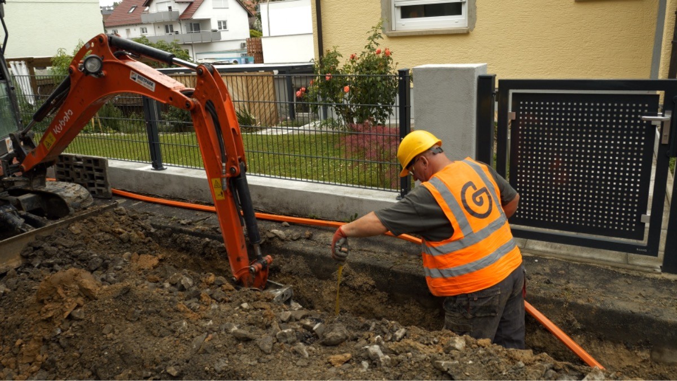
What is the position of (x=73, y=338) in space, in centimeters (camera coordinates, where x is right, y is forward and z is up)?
(-205, 438, -115)

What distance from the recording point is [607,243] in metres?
5.23

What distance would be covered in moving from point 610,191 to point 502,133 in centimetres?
110

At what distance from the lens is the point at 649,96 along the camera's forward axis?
476 centimetres

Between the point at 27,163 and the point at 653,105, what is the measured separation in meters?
6.56

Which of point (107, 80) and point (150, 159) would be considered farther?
point (150, 159)

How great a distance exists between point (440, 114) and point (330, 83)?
5.80 feet

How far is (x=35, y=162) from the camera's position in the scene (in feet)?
21.4

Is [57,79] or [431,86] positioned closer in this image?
[431,86]

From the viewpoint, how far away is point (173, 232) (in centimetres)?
688

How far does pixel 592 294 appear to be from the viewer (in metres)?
4.72

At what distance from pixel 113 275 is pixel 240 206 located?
144 centimetres

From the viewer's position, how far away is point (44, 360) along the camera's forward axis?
429 cm

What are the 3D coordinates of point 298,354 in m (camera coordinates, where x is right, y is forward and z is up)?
(-0.28, 3.92, -1.14)

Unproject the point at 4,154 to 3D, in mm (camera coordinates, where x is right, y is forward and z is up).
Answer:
(-3815, 6438, 415)

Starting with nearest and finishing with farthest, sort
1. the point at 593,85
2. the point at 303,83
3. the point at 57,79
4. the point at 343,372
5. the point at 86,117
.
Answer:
the point at 343,372 → the point at 593,85 → the point at 86,117 → the point at 303,83 → the point at 57,79

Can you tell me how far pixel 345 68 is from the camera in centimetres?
813

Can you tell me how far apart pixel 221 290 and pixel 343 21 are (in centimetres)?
700

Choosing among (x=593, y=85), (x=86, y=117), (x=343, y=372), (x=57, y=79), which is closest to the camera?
(x=343, y=372)

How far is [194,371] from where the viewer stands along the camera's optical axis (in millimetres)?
3791

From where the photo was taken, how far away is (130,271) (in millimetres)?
5699

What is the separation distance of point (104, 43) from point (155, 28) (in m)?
65.2

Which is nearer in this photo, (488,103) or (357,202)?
(488,103)
